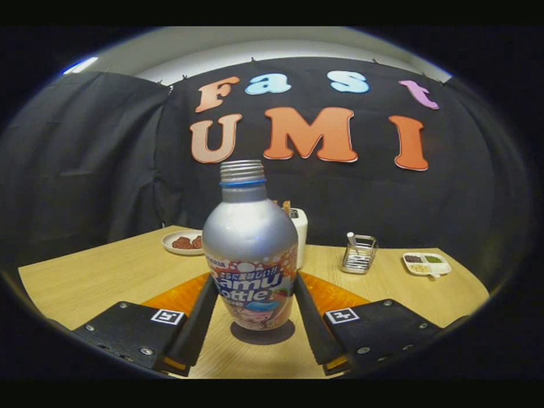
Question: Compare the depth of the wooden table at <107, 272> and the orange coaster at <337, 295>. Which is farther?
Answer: The wooden table.

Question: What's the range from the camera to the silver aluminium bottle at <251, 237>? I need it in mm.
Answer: 103 mm.

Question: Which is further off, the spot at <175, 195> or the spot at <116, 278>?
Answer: The spot at <175, 195>.

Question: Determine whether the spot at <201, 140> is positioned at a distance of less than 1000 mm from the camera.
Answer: Yes.

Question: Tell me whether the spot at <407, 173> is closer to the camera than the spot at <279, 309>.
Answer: No.

